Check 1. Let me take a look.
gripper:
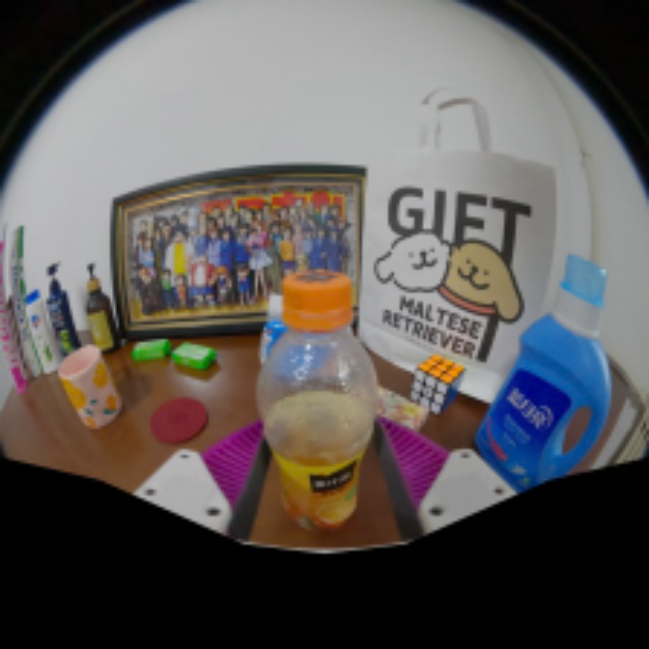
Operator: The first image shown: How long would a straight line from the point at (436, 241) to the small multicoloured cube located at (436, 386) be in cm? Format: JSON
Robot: {"value_cm": 19.6}
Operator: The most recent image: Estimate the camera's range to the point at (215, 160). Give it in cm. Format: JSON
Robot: {"value_cm": 45.4}
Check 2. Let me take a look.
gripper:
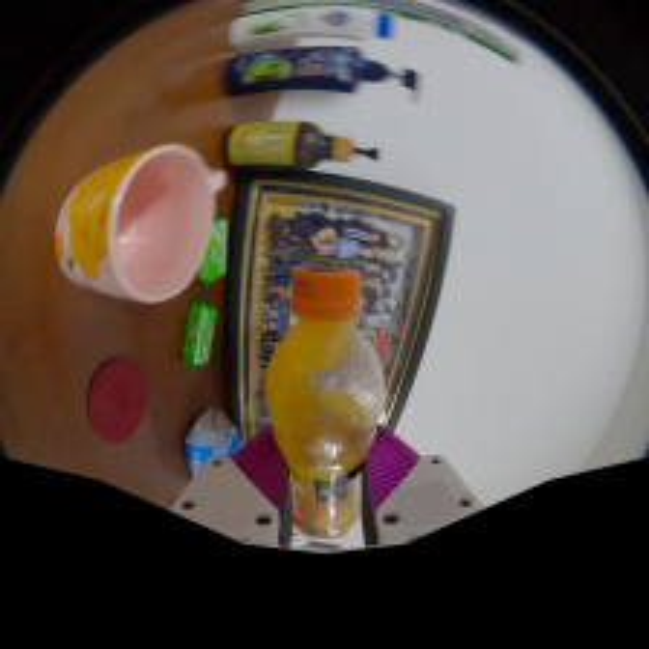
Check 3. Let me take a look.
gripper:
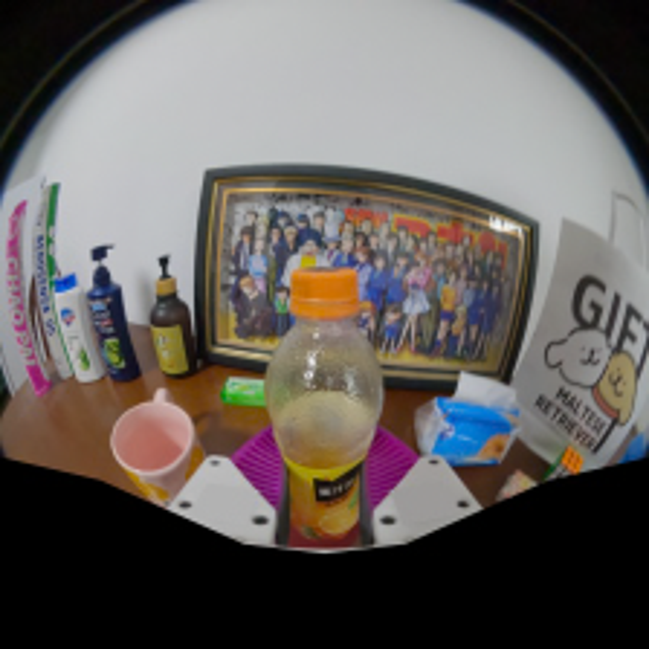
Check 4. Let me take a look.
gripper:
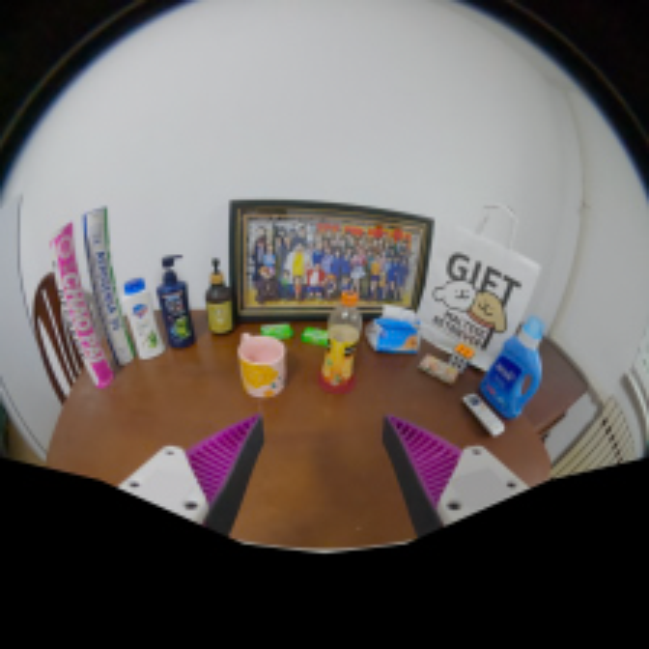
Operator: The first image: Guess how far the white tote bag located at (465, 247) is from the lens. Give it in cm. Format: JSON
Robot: {"value_cm": 28.6}
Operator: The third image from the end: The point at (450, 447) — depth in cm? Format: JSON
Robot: {"value_cm": 59.0}
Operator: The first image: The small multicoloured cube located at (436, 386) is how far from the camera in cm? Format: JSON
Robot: {"value_cm": 30.1}
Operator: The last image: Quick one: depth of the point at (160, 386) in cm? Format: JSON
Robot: {"value_cm": 47.1}
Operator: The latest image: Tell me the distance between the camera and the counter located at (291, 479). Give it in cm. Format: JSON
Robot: {"value_cm": 34.8}
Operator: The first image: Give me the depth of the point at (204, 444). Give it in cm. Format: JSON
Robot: {"value_cm": 25.4}
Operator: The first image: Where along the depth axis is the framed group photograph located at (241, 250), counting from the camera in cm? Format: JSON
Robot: {"value_cm": 48.4}
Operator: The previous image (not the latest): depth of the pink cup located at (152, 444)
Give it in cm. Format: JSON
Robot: {"value_cm": 20.2}
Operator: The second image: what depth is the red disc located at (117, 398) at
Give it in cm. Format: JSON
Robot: {"value_cm": 17.2}
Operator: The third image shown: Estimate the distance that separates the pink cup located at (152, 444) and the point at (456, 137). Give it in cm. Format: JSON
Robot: {"value_cm": 67.4}
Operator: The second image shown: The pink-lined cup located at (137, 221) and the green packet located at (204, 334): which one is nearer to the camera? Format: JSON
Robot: {"value": "pink-lined cup"}
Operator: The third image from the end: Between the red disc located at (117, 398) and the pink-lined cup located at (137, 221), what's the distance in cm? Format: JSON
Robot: {"value_cm": 16.5}
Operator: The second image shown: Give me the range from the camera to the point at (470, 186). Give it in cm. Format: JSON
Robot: {"value_cm": 39.1}
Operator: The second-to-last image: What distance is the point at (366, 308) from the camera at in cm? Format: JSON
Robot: {"value_cm": 40.1}
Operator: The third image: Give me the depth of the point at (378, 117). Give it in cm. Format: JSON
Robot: {"value_cm": 34.0}
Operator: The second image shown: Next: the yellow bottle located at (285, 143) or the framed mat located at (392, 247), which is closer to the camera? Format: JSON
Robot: {"value": "yellow bottle"}
